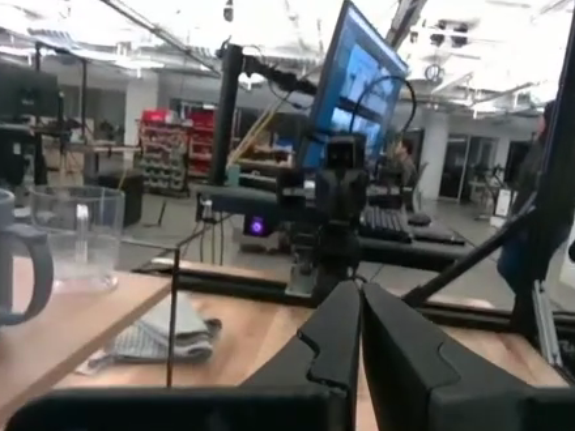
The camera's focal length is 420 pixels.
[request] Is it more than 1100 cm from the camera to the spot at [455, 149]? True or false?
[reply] False.
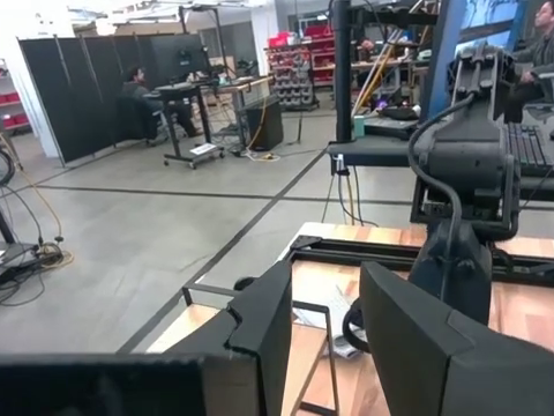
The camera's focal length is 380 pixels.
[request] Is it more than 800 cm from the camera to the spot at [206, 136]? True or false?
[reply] False.
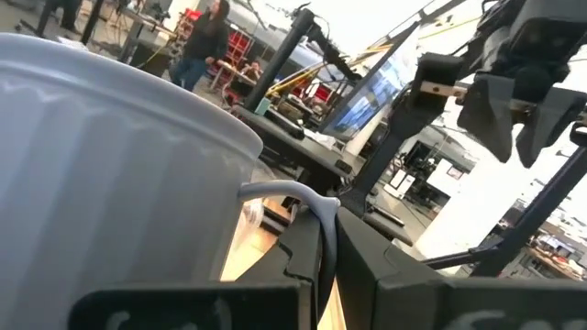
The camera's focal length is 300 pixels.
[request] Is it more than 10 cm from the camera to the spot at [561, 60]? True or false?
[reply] True.
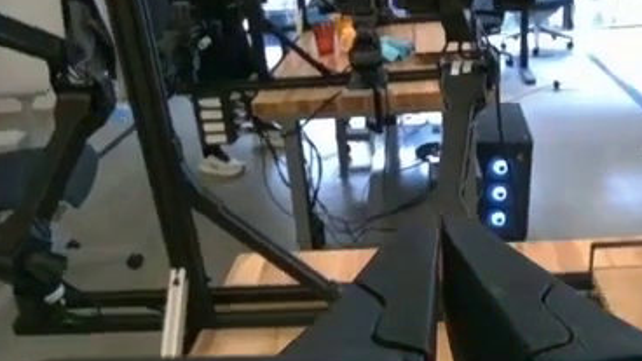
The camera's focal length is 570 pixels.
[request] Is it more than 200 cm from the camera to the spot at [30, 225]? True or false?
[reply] False.
